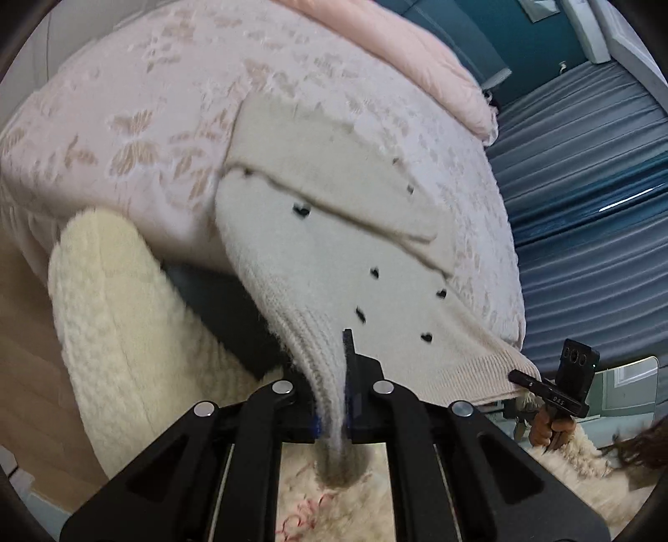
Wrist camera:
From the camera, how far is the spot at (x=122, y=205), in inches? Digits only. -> 8.5
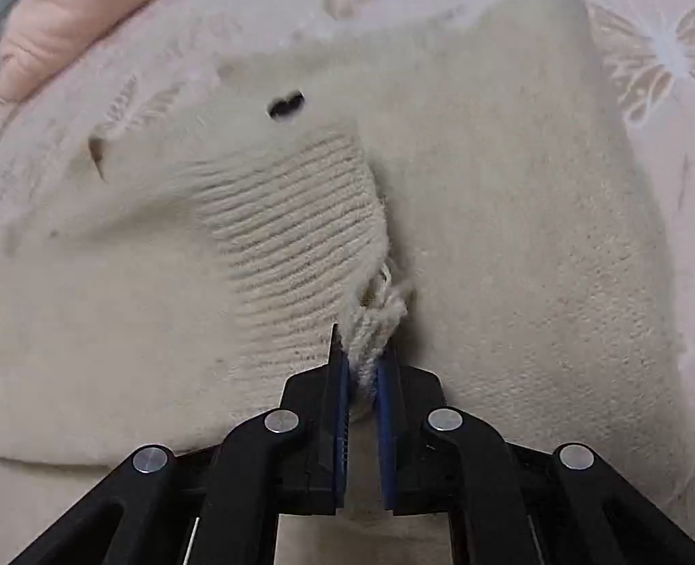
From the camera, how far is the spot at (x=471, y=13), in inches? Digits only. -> 7.5
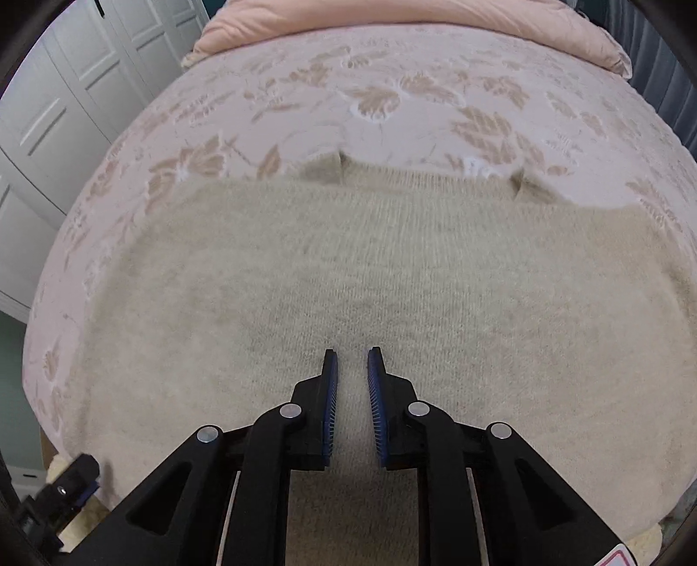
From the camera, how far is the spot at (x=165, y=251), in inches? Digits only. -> 6.1
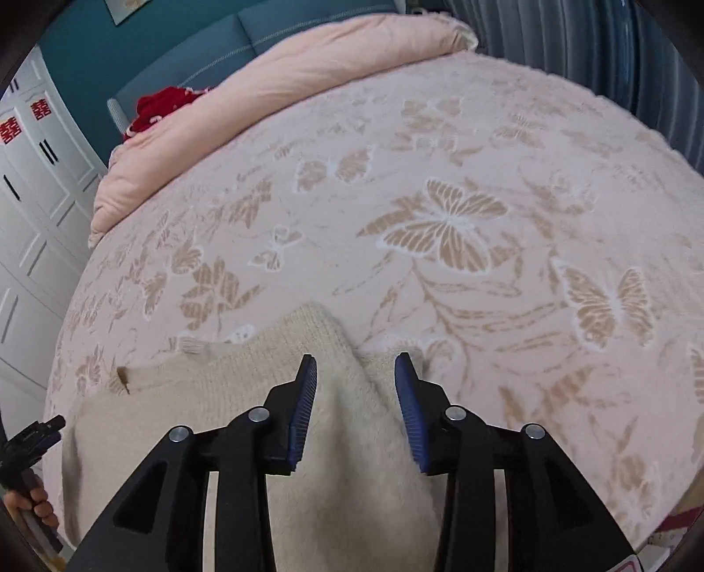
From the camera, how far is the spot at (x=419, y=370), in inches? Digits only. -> 6.9
